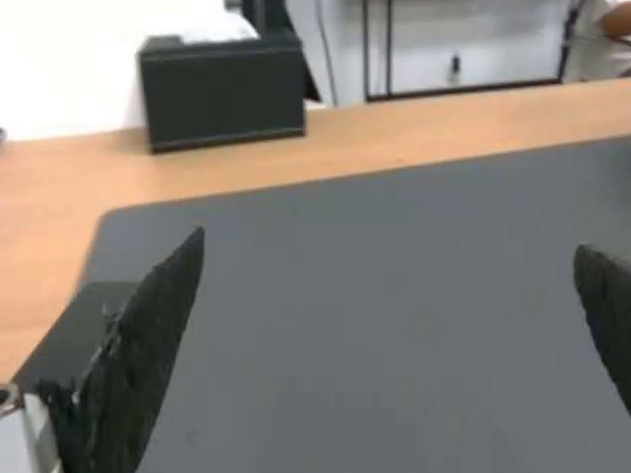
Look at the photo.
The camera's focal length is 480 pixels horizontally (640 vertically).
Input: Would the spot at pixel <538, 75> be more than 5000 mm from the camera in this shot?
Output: No.
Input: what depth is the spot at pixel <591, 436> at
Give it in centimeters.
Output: The depth is 25.0 cm.
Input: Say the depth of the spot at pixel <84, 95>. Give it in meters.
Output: 0.714 m from the camera.
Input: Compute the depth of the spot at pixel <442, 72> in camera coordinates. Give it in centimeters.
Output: 316.8 cm, roughly.
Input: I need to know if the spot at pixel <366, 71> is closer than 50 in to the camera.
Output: No.
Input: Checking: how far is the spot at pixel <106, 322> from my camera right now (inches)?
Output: Close to 3.7 in.
